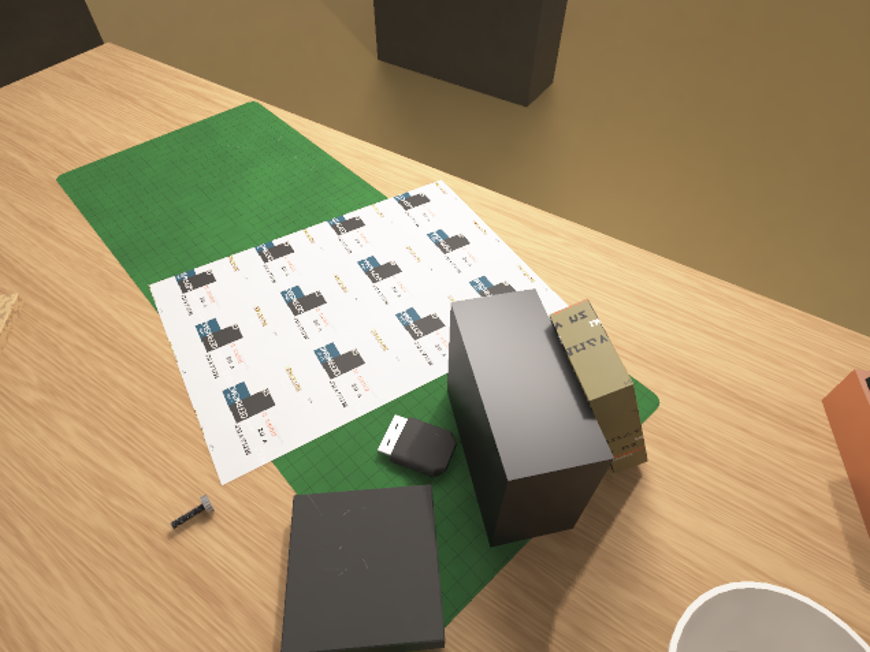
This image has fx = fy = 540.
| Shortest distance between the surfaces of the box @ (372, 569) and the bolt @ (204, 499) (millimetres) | 52 |
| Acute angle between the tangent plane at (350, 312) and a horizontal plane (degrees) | 0 |
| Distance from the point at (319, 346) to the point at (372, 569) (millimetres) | 182 |
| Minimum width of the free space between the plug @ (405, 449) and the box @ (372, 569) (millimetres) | 12 |
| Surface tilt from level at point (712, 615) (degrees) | 62 |
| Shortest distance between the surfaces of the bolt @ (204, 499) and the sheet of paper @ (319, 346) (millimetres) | 11 |
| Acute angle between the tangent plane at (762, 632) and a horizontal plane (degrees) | 50 |
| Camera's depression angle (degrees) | 51 |
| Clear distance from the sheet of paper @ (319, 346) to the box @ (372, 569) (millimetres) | 41 |
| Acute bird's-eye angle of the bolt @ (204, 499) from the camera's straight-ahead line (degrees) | 53 |
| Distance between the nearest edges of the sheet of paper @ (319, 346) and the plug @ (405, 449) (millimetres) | 16 |
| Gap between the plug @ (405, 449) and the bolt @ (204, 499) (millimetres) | 107 |
